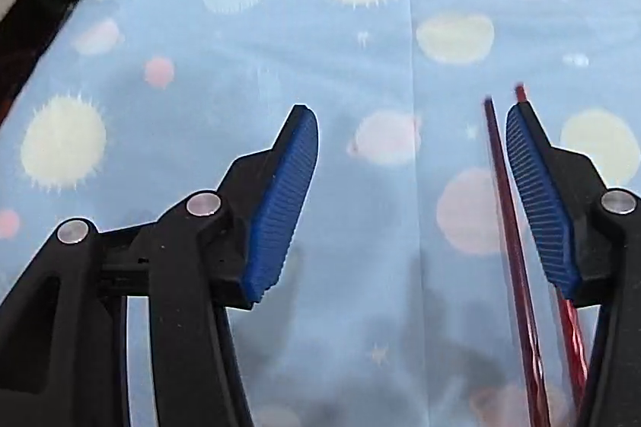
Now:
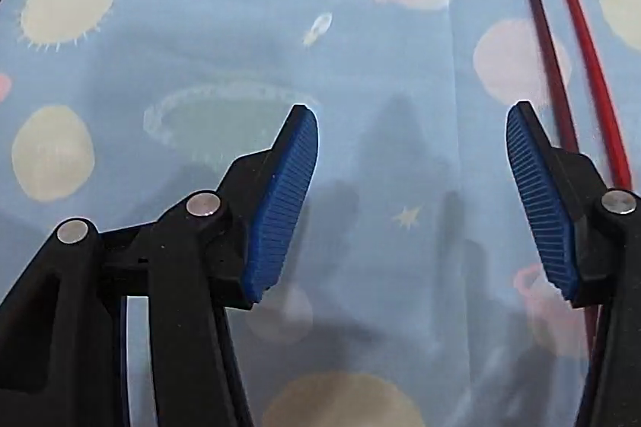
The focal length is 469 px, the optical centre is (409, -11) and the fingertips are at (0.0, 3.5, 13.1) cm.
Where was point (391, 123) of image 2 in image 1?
[363, 276]
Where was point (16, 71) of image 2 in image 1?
[22, 208]
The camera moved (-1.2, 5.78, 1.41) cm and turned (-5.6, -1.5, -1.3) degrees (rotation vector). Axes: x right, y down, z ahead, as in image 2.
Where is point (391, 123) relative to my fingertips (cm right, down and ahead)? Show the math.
Same point in image 1: (363, 276)
Lens distortion: too large to triangulate
Depth ~ 18.4 cm
Right of the camera = (x - centre x) * depth / focal length = (391 - 409) * 18.4 / 469 = -0.7 cm
Down from the camera = (y - centre y) * depth / focal length = (123 - (-11)) * 18.4 / 469 = 5.3 cm
From the fingertips = (right, down, depth) - fingertips = (-0.7, 5.3, 18.4) - (0.0, 3.5, 13.1) = (-0.7, 1.8, 5.3) cm
Between the fingers? no
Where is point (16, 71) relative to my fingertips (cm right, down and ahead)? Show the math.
Same point in image 1: (22, 208)
Lens distortion: too large to triangulate
Depth ~ 17.2 cm
Right of the camera ~ -19.9 cm
Down from the camera ~ 4.1 cm
From the fingertips = (right, down, depth) - fingertips = (-19.9, 4.1, 17.2) - (0.0, 3.5, 13.1) = (-19.9, 0.6, 4.1) cm
Between the fingers? no
